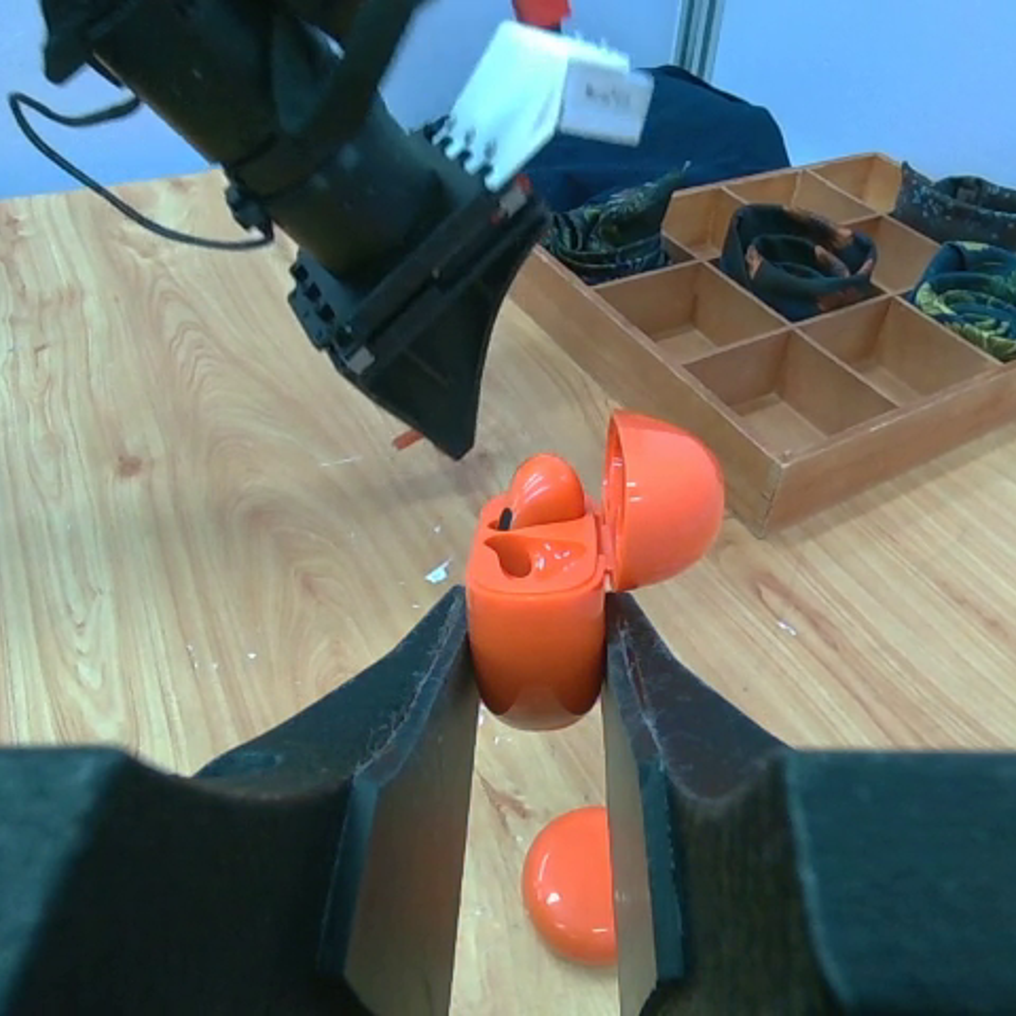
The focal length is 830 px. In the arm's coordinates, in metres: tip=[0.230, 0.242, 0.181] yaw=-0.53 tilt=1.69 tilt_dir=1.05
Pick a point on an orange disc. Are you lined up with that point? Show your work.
Orange disc: at (568, 868)
Spot straight below the gripper: (542, 610)
Offset right in the picture ≈ 0.019 m
Offset up in the picture ≈ 0.018 m (as if seen from straight overhead; perspective puts the point's pixel below the landing spot)
Picture right, in the arm's axes = (cos(yaw), sin(yaw)) = (cos(-0.53), sin(-0.53)) = (0.863, -0.506)
Picture up, in the arm's axes = (-sin(yaw), cos(yaw)) = (0.506, 0.863)
Move = offset right × picture right + offset up × picture up = 0.019 × (0.863, -0.506) + 0.018 × (0.506, 0.863) = (0.026, 0.006) m
Goal = tip + move = (0.230, 0.242) + (0.026, 0.006) = (0.256, 0.248) m
Distance to move = √(0.026² + 0.006²) = 0.027 m
Lined up (within 0.02 m)? 0.027 ≥ 0.02, so no
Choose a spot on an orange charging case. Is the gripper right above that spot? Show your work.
Orange charging case: at (545, 570)
Spot straight below the gripper: (542, 610)
Offset right in the picture ≈ -0.001 m
Offset up in the picture ≈ -0.016 m (as if seen from straight overhead; perspective puts the point's pixel above the landing spot)
Picture right, in the arm's axes = (cos(yaw), sin(yaw)) = (cos(-0.53), sin(-0.53)) = (0.863, -0.506)
Picture up, in the arm's axes = (-sin(yaw), cos(yaw)) = (0.506, 0.863)
Move = offset right × picture right + offset up × picture up = -0.001 × (0.863, -0.506) + (-0.016) × (0.506, 0.863) = (-0.009, -0.013) m
Goal = tip + move = (0.230, 0.242) + (-0.009, -0.013) = (0.221, 0.229) m
Distance to move = √((-0.009)² + (-0.013)²) = 0.016 m
Lined up (within 0.02 m)? 0.016 < 0.02, so yes
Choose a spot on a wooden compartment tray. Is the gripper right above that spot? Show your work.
Wooden compartment tray: at (811, 411)
Spot straight below the gripper: (542, 610)
Offset right in the picture ≈ 0.157 m
Offset up in the picture ≈ 0.286 m
Picture right, in the arm's axes = (cos(yaw), sin(yaw)) = (cos(-0.53), sin(-0.53)) = (0.863, -0.506)
Picture up, in the arm's axes = (-sin(yaw), cos(yaw)) = (0.506, 0.863)
Move = offset right × picture right + offset up × picture up = 0.157 × (0.863, -0.506) + 0.286 × (0.506, 0.863) = (0.280, 0.167) m
Goal = tip + move = (0.230, 0.242) + (0.280, 0.167) = (0.510, 0.409) m
Distance to move = √(0.280² + 0.167²) = 0.326 m
Lined up (within 0.02 m)? 0.326 ≥ 0.02, so no
